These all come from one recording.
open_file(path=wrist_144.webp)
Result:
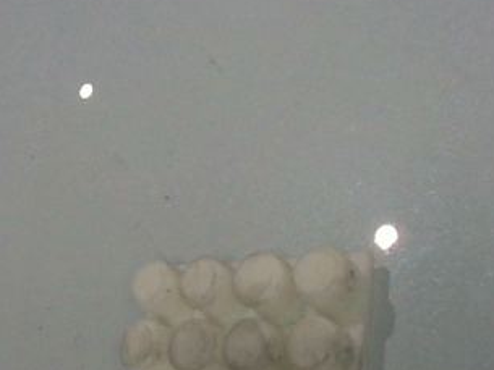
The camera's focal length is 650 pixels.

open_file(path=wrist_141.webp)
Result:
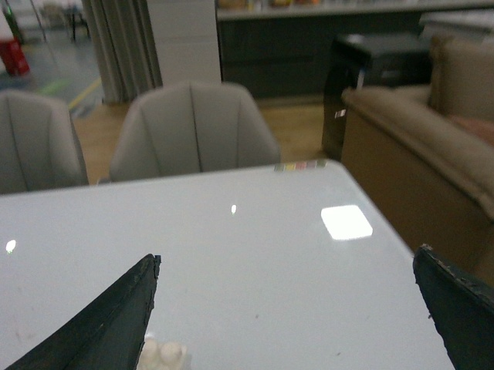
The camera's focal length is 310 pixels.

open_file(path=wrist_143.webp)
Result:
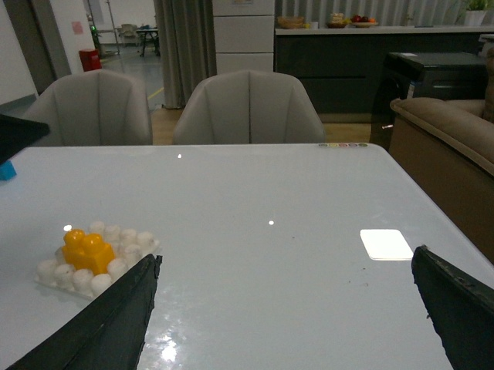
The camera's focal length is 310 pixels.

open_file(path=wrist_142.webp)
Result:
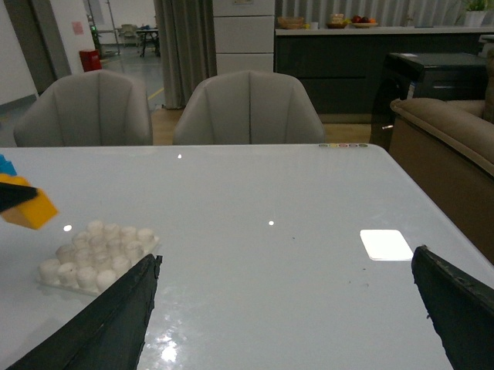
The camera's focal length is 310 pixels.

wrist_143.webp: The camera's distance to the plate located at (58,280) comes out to 0.418 meters.
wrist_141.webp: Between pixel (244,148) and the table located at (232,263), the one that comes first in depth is the table located at (232,263).
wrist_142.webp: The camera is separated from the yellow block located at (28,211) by 0.325 meters.
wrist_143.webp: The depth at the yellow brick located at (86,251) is 0.421 meters.
